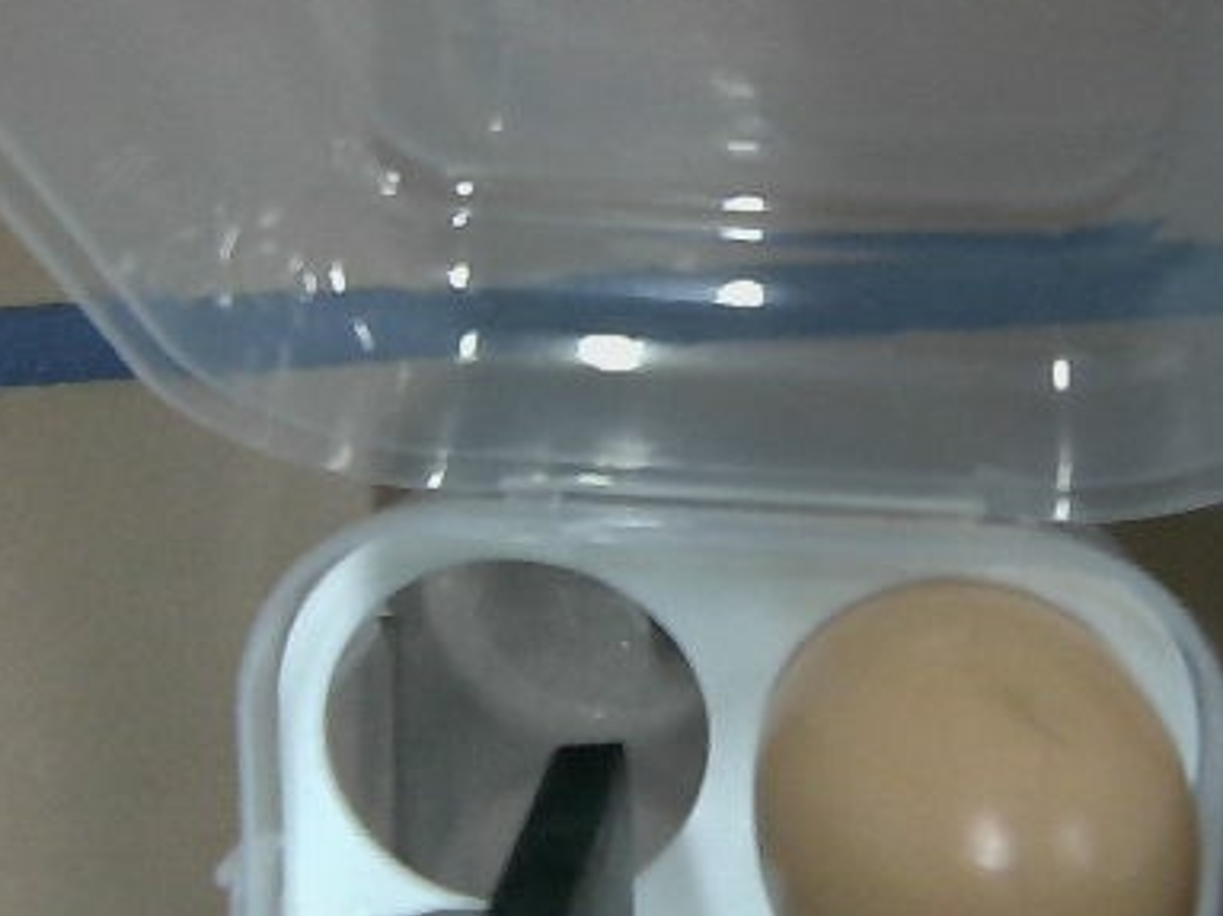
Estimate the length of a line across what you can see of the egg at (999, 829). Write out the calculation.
Real size: about 4.1 cm
Endpoints: (758, 829), (1199, 829)
Size in pixels = 1199 - 758 = 441 px
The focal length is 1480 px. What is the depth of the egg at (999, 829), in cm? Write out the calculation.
Depth = focal length * real size / size in pixels = 1480 * 4.1 / 441 = 13.8 cm
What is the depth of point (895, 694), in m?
0.136
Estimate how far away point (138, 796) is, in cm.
19.2
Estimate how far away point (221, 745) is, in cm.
19.0
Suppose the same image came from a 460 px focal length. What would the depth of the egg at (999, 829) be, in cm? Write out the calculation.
Depth = focal length * real size / size in pixels = 460 * 4.1 / 441 = 4.3 cm
